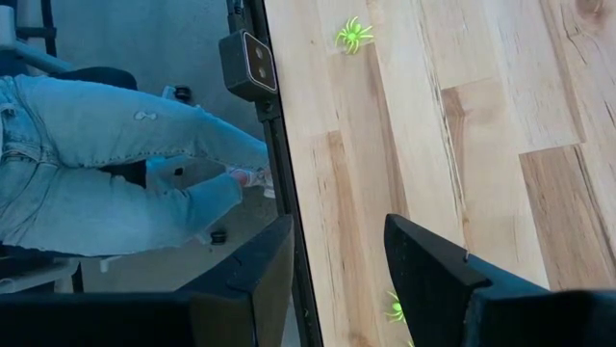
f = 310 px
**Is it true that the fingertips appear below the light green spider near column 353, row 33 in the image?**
yes

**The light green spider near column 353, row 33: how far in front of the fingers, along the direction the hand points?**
around 0.210 metres

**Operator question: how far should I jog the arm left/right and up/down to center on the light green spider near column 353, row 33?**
right: 0.025 metres; up: 0.074 metres

